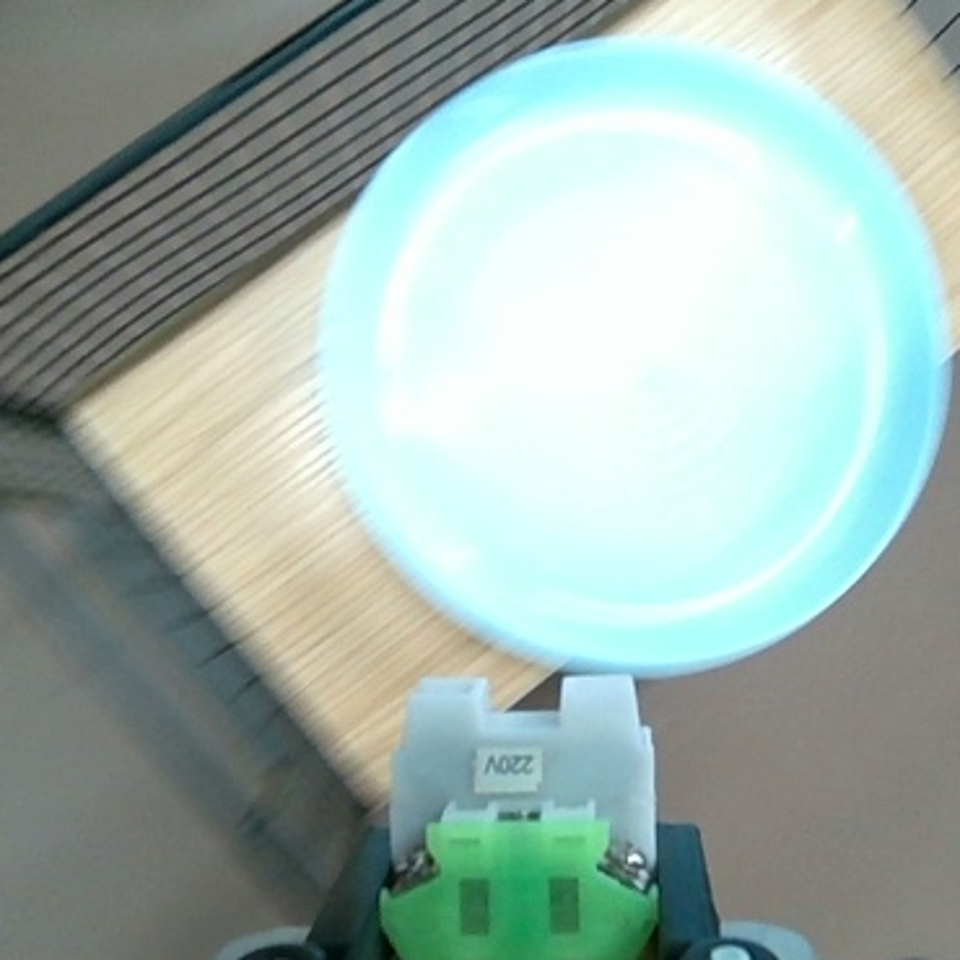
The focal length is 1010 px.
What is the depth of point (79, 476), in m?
0.313
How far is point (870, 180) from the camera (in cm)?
32.2
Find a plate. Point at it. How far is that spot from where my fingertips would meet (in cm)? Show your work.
Where the fingertips would meet: at (531, 881), depth ≈ 16.4 cm
Plate: at (634, 348), depth ≈ 31.8 cm
Ahead = object depth - fingertip depth = 31.8 - 16.4 = 15.4 cm
Right of the fingertips ≈ 2.3 cm
Down from the fingertips ≈ -11.0 cm
Total distance = √(ahead² + right² + down²) = √(15.4² + 2.3² + (-11.0)²) = 19.1 cm
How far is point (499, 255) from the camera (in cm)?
31.0
